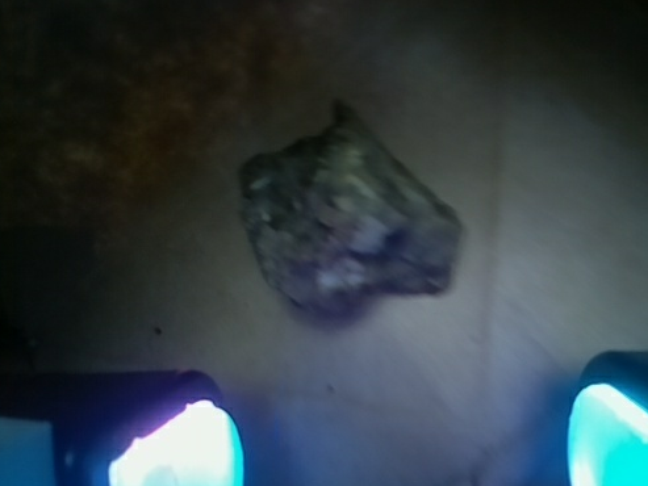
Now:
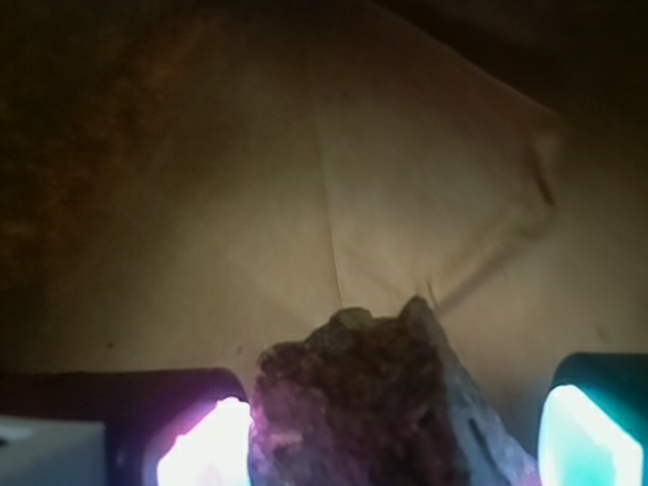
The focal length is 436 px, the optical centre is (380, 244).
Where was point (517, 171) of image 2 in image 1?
out of view
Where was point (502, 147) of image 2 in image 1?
out of view
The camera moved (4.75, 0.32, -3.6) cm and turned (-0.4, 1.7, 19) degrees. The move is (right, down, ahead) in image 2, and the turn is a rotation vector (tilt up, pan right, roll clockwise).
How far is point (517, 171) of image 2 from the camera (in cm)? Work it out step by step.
Match in image 1: out of view, so can't triangulate
Estimated depth: about 10.5 cm
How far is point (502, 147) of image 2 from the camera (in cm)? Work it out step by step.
Match in image 1: out of view, so can't triangulate
Estimated depth: about 10.5 cm
